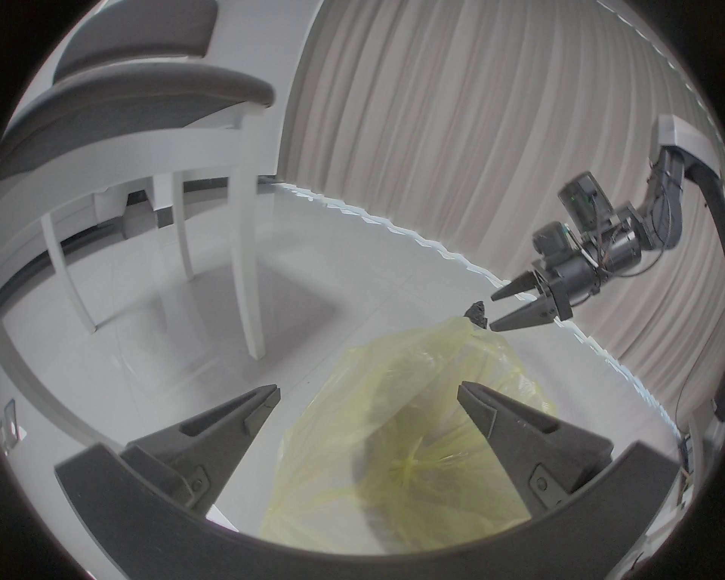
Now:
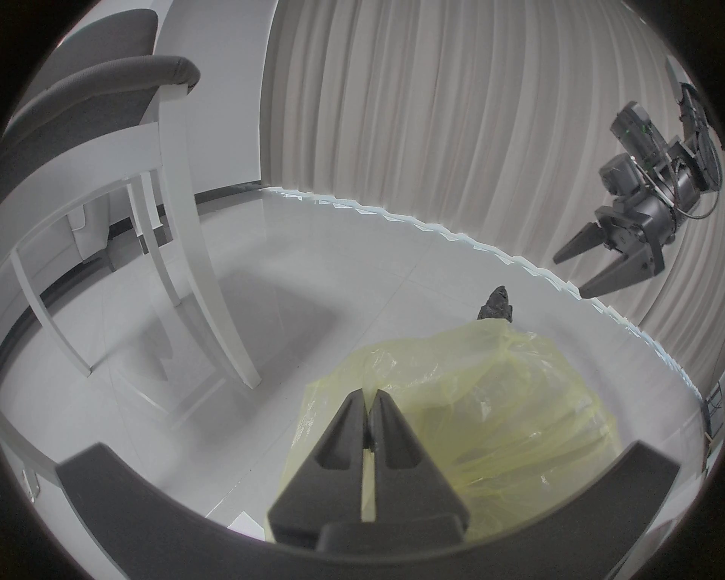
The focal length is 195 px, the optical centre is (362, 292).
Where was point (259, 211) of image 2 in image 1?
[272, 205]
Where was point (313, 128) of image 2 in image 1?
[333, 135]
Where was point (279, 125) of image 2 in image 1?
[301, 126]
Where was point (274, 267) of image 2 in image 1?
[283, 259]
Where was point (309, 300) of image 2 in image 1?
[313, 293]
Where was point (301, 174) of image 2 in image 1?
[315, 176]
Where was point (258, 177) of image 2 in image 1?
[274, 172]
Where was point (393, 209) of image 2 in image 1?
[397, 222]
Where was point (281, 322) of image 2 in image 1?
[286, 308]
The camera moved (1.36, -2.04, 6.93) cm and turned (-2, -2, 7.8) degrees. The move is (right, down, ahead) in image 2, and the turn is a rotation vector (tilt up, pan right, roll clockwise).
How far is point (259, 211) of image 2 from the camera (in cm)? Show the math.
In image 1: (272, 205)
Lens distortion: too large to triangulate
Depth by eye ≈ 113.5 cm
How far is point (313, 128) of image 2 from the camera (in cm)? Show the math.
In image 1: (333, 135)
Lens distortion: too large to triangulate
Depth by eye ≈ 121.0 cm
